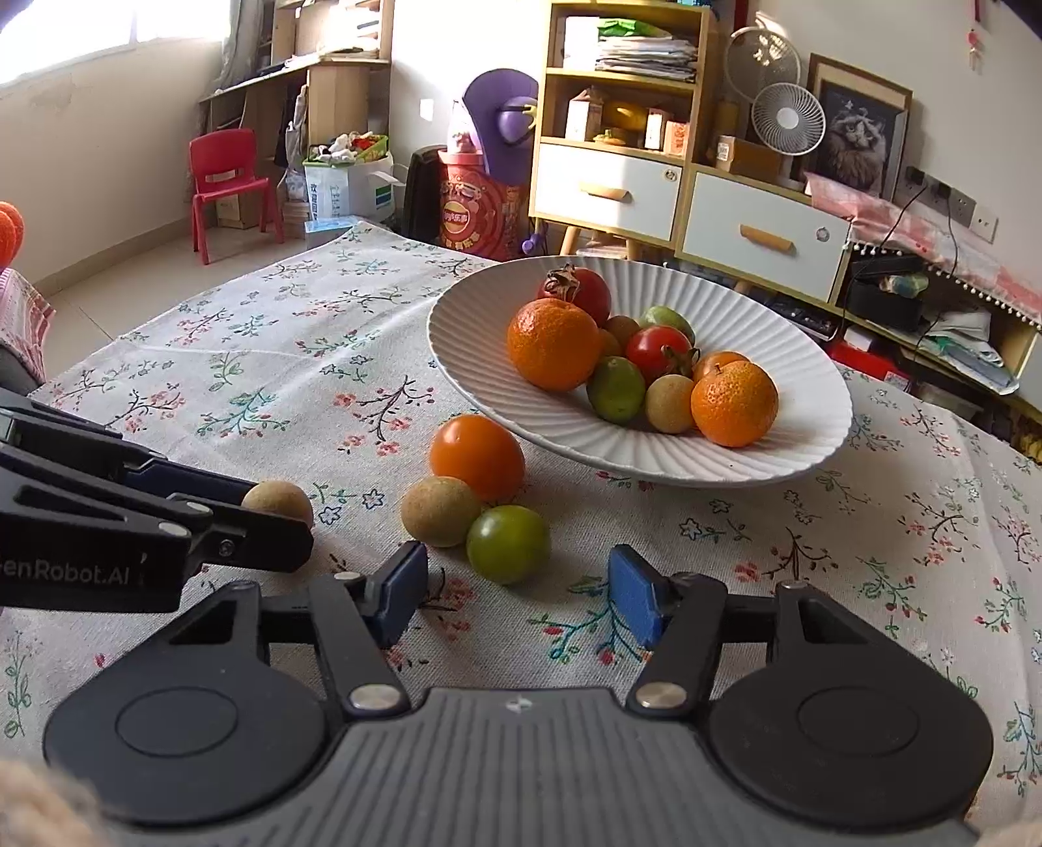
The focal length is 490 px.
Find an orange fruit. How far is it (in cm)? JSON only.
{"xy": [477, 455], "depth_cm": 17.4}
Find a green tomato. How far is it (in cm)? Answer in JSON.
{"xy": [508, 541], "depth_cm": 14.7}
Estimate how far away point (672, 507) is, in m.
0.188
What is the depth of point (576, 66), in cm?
88.9
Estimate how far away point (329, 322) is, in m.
0.295
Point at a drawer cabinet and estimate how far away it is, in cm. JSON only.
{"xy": [652, 188], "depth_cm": 95.9}
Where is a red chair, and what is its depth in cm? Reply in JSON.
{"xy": [225, 182], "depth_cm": 151.5}
